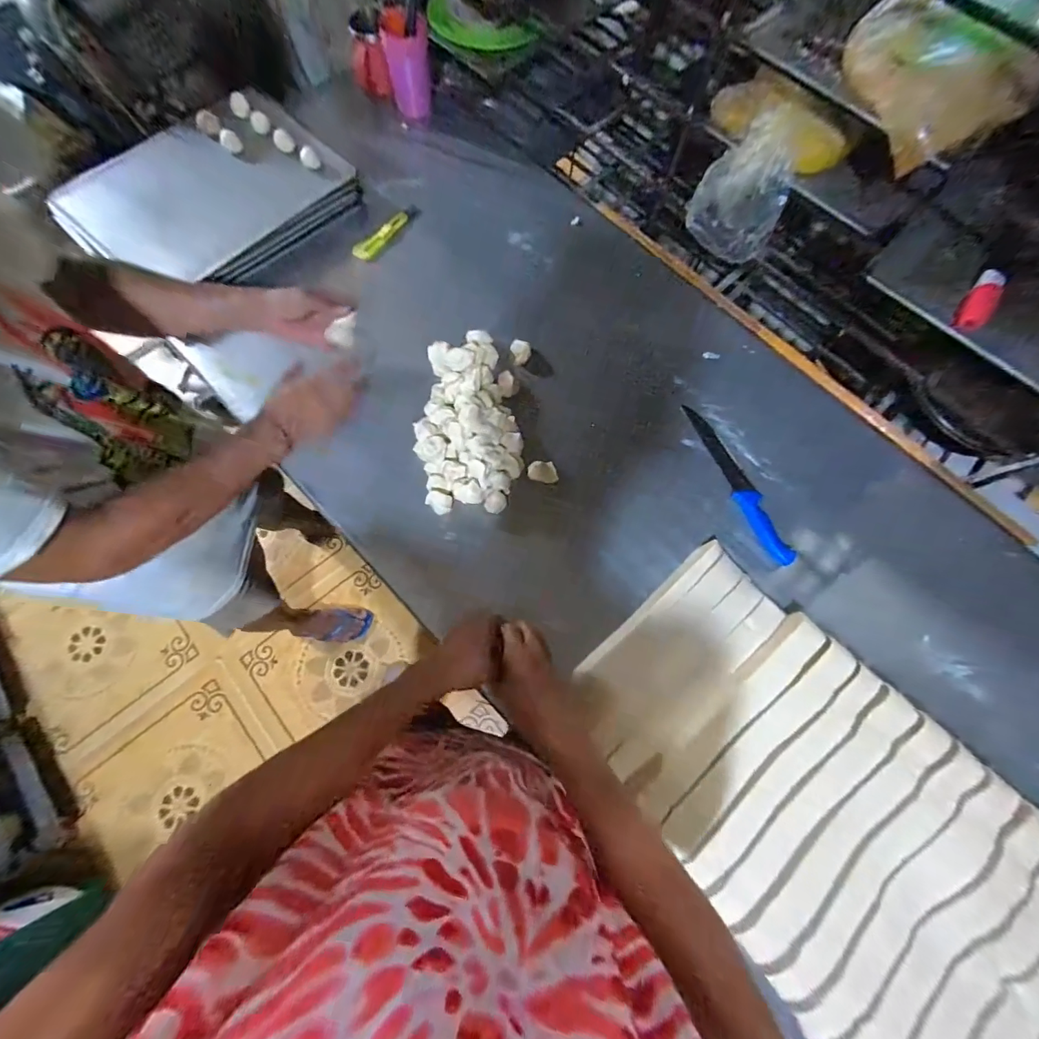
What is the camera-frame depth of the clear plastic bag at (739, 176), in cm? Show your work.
Edges: (787, 109), (711, 254)
Real size parallel to the image plane ≈ 25.9 cm
Size in pixels = √((787 - 711)² + (254 - 109)²) = 164 px
Focal length ≈ 440 px
Distance from the camera = focal length · real size / size in pixels = 440 · 25.9 / 164 = 69.5 cm
